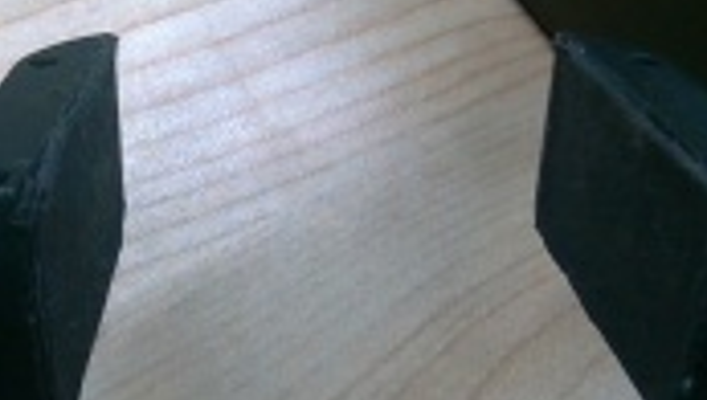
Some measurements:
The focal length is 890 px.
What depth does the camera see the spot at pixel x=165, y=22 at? 136 millimeters
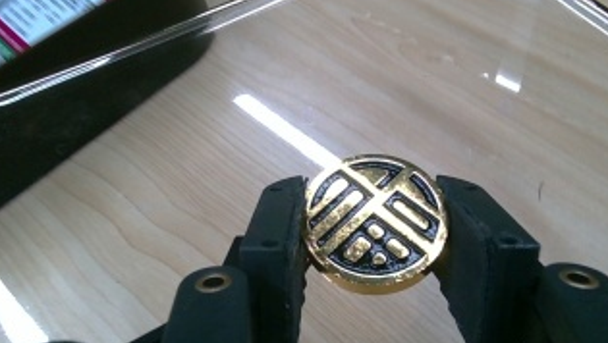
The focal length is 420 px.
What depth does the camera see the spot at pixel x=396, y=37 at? 260 millimeters
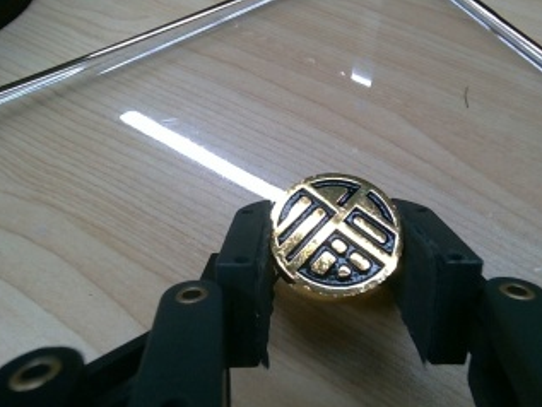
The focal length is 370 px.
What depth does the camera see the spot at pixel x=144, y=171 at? 137 millimeters
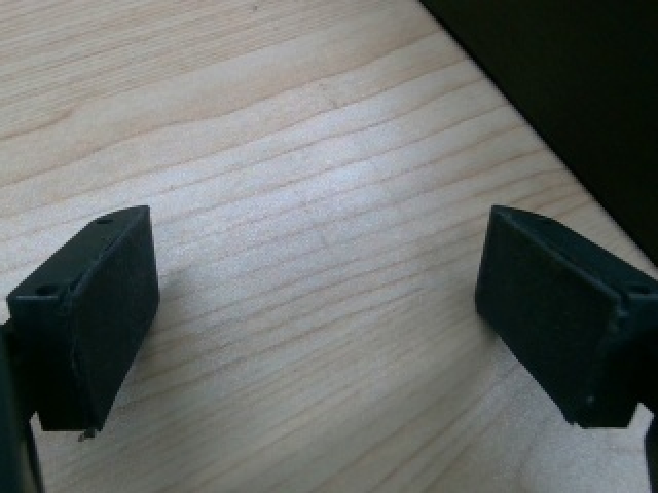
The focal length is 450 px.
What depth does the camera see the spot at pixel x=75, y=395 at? 61 millimeters
